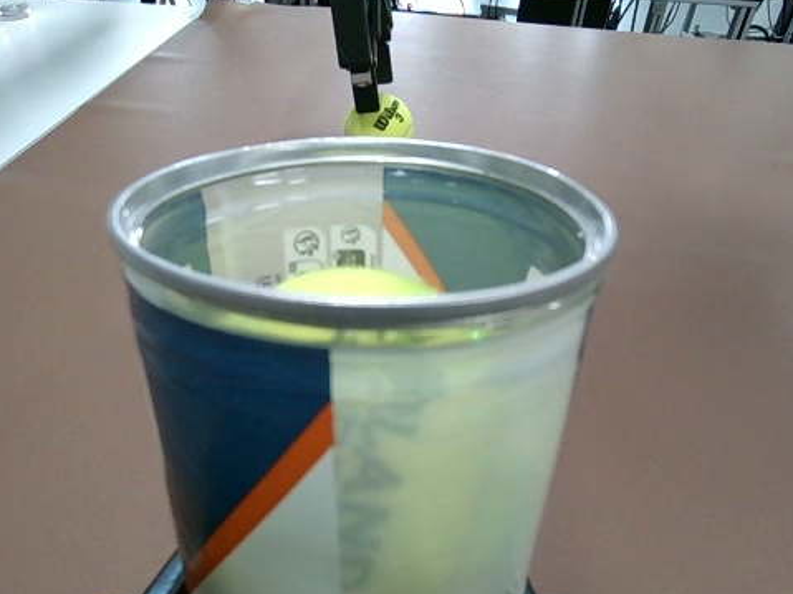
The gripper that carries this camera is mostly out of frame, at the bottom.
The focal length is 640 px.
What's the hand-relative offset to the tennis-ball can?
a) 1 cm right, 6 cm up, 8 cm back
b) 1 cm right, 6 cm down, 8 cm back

a

